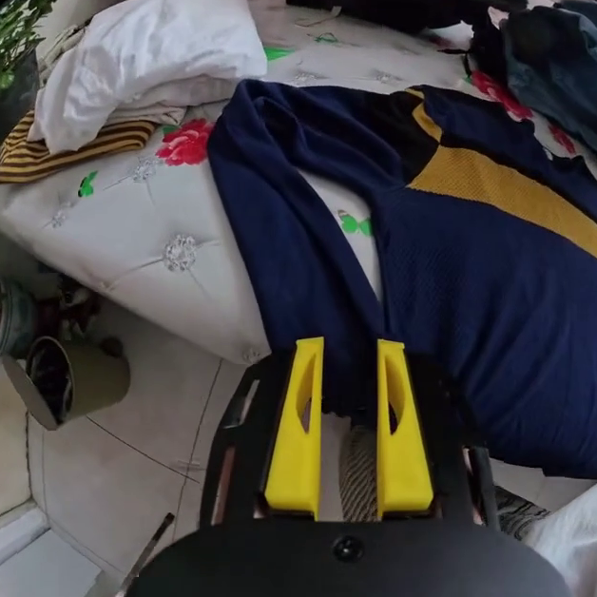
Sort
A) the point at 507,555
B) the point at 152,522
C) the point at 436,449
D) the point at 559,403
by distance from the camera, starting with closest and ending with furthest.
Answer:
the point at 507,555
the point at 436,449
the point at 559,403
the point at 152,522

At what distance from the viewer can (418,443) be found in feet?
0.207

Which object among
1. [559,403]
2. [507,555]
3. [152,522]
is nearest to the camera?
[507,555]

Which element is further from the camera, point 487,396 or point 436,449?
point 487,396

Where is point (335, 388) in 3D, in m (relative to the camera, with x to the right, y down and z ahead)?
(0.028, 0.071, 0.203)

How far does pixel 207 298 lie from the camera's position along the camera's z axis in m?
0.212

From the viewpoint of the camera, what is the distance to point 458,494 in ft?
0.152

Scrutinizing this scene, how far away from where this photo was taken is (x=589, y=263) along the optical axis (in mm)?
217

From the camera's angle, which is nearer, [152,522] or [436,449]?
[436,449]

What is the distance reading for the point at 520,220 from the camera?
0.746 ft

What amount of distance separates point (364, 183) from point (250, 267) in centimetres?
12.7

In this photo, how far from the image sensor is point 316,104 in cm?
24.6

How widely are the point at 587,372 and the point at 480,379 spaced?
0.581 feet

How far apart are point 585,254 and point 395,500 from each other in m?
0.421

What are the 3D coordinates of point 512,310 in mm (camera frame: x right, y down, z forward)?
(201, 4, 200)

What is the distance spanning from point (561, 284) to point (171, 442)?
117.1cm

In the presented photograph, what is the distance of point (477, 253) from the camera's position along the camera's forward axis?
0.212 m

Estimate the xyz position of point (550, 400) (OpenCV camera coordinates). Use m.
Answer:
(0.255, 0.097, 0.176)

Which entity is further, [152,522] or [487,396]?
[152,522]

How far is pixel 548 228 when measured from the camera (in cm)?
23.6

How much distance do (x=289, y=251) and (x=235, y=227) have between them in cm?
4.9

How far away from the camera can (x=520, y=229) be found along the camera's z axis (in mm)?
221

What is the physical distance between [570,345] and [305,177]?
1.102 ft
